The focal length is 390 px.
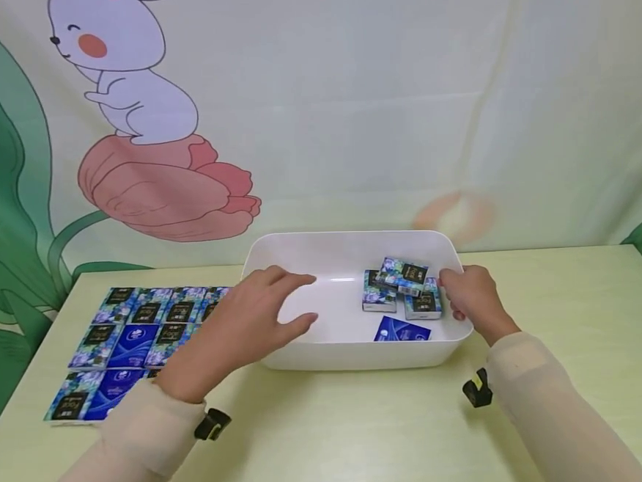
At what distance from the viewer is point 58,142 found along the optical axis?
1.619 feet

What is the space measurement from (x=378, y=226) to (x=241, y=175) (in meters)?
0.231

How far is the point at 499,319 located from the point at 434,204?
237 millimetres

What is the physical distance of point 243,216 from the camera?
1.988 feet

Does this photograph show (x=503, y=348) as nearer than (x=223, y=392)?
Yes

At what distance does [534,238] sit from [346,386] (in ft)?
1.401

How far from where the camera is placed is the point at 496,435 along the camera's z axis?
482 millimetres

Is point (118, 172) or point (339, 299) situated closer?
point (118, 172)

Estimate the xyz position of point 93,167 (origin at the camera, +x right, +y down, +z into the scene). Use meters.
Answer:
(-0.290, -0.106, 0.527)

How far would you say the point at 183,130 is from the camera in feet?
1.564

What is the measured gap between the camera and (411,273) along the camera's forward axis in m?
0.595

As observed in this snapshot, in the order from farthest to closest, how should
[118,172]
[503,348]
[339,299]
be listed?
[339,299], [118,172], [503,348]

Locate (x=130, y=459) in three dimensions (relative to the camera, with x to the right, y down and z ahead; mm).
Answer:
(-147, 189, 323)

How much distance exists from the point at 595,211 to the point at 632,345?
23.6 cm

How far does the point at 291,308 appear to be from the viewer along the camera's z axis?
0.614 metres

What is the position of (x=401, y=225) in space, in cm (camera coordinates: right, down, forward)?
(13.0, -2.9, 62.5)

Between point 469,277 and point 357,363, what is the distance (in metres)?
0.205

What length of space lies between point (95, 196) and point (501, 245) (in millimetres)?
646

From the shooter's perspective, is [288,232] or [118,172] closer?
[118,172]

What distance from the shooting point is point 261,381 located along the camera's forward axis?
563 millimetres

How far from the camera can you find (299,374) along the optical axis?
0.567 metres

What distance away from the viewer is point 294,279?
0.445 meters

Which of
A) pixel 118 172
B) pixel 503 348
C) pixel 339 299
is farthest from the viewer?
pixel 339 299
